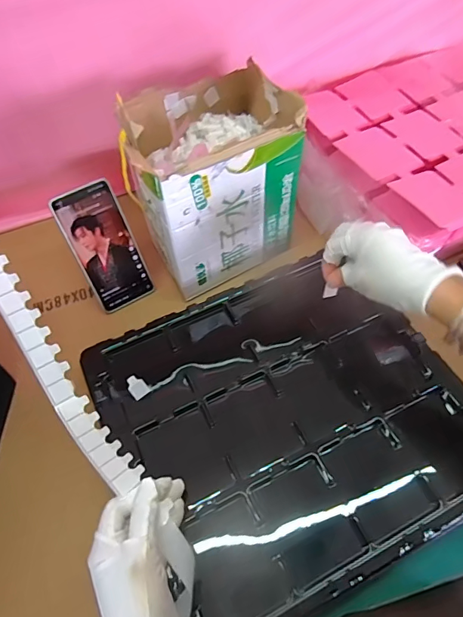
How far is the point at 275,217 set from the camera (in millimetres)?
579

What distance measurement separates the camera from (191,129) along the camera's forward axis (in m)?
0.560

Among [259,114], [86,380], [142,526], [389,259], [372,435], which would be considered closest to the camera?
[142,526]

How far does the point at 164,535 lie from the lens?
365 mm

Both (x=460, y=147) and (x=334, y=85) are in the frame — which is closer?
(x=460, y=147)

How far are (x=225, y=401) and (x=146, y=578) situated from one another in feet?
0.658

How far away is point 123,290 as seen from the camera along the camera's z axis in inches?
23.33

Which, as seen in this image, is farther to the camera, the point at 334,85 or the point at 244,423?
the point at 334,85

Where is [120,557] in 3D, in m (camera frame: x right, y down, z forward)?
(-0.086, 0.192, 0.333)

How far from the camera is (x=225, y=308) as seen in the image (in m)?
0.548

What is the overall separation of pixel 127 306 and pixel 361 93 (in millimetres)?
461

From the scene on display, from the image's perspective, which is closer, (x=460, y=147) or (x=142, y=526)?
(x=142, y=526)

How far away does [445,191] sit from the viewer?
0.526 m

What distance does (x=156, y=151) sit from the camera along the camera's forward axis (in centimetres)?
53.2

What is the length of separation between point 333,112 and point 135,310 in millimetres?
396

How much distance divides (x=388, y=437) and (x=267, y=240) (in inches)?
11.78

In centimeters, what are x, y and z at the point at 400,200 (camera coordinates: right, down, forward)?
(20.3, -12.9, 51.9)

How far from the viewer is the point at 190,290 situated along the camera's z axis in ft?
1.924

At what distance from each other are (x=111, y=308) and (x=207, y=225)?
0.607 feet

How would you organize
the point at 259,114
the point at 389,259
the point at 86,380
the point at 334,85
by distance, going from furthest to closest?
1. the point at 334,85
2. the point at 259,114
3. the point at 86,380
4. the point at 389,259

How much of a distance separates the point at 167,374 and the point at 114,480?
143 mm

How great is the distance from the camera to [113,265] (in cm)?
57.8

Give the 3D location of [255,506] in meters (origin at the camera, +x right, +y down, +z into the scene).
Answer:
(0.024, 0.193, 0.422)
